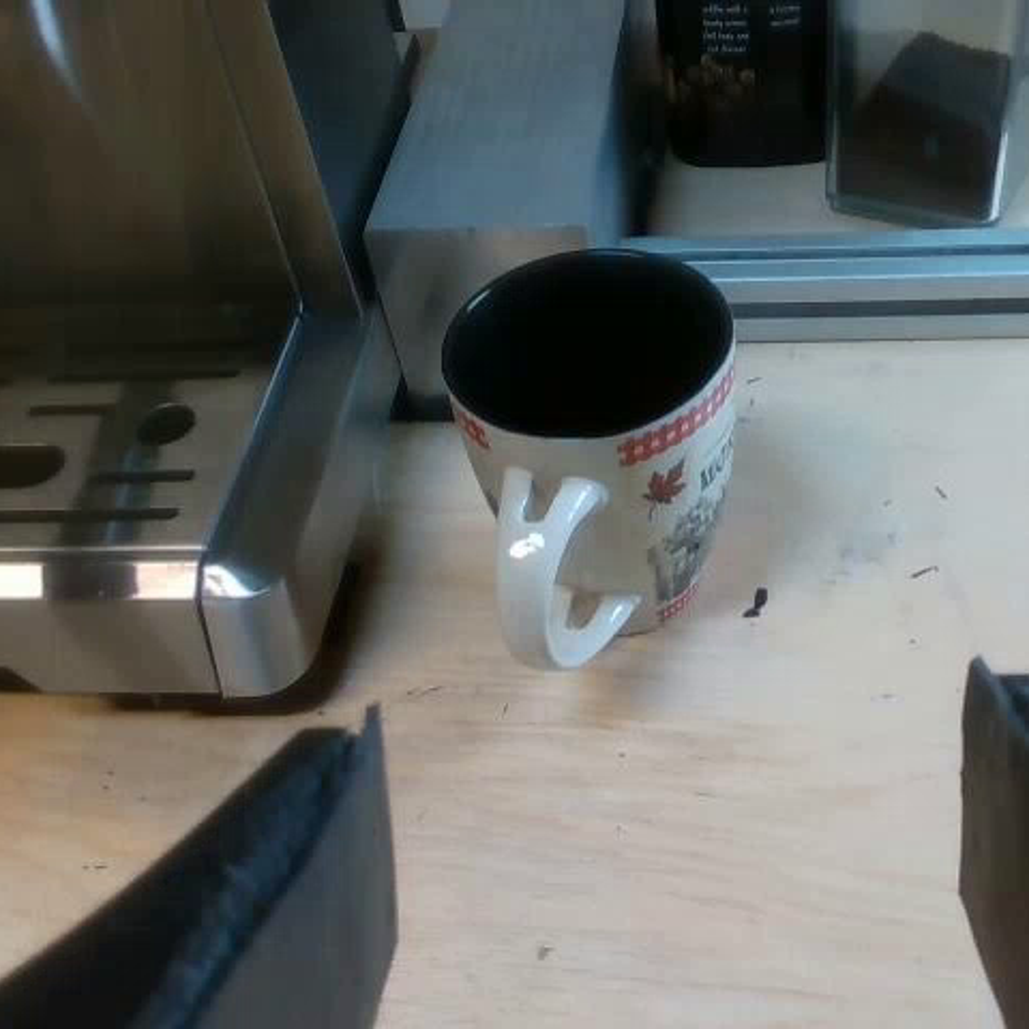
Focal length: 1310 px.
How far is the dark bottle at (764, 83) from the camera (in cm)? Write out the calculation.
Actual size ≈ 7.0 cm
Endpoints: (661, 83), (824, 83)
Size in the image = 824 - 661 = 163 px
Depth = focal length · actual size / size in the image = 1310 · 7.0 / 163 = 56.3 cm
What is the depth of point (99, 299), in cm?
45.9
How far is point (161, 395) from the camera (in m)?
0.426
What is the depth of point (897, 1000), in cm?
33.2
